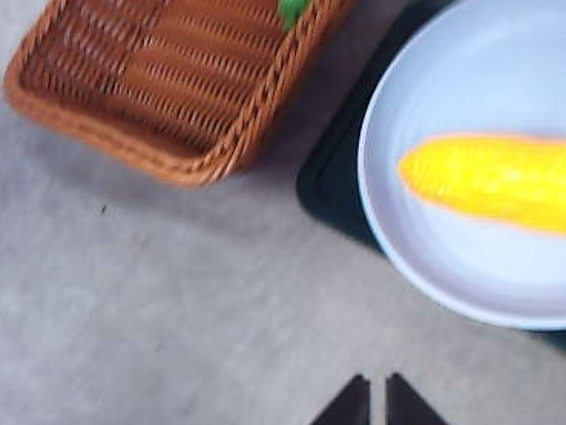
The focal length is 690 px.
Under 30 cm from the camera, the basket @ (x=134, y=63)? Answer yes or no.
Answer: No.
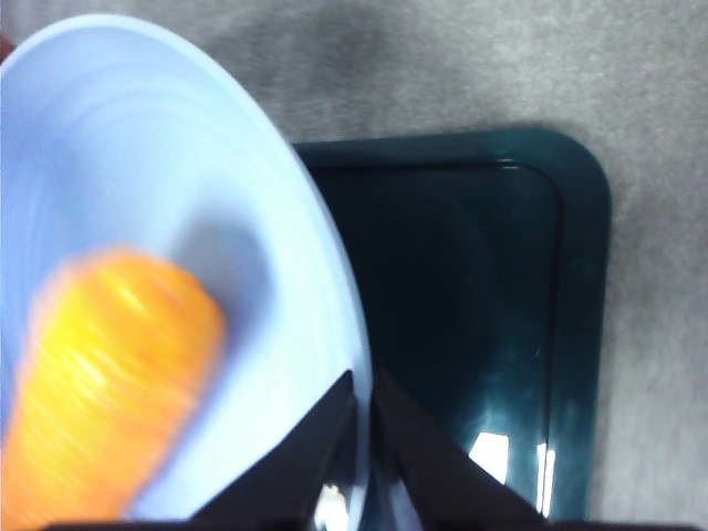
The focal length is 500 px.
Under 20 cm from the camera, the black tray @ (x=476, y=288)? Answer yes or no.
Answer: Yes.
